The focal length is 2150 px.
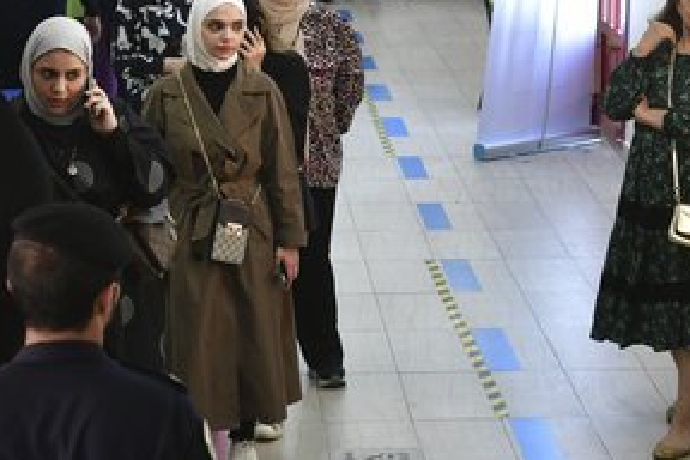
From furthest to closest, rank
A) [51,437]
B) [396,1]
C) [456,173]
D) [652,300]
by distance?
1. [396,1]
2. [456,173]
3. [652,300]
4. [51,437]

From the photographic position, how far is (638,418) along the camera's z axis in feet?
26.0

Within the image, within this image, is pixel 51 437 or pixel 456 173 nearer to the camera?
pixel 51 437

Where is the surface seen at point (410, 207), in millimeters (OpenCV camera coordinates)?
(342, -118, 11147)

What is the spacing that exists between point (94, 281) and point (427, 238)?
7033mm

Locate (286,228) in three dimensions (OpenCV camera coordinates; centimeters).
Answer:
(-19, 0, 688)

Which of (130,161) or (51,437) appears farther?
(130,161)

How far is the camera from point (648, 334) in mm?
7266

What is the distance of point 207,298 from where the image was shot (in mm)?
6878

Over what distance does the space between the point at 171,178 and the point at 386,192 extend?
4.73 m

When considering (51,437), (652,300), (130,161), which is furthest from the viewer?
(652,300)

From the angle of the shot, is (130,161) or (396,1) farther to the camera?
(396,1)

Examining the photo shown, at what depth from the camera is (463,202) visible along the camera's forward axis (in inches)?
443

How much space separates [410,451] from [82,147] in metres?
2.09

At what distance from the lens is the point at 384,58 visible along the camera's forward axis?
1552 centimetres

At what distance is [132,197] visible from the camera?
618cm

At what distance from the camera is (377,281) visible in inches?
385

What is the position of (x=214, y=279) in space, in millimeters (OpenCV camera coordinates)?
(-413, 155, 6868)

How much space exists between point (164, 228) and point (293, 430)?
166 centimetres

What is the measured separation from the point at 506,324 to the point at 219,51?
2.79 meters

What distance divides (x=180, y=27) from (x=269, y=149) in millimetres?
1419

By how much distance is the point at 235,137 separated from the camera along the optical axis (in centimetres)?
673

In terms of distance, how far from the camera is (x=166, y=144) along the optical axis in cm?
673
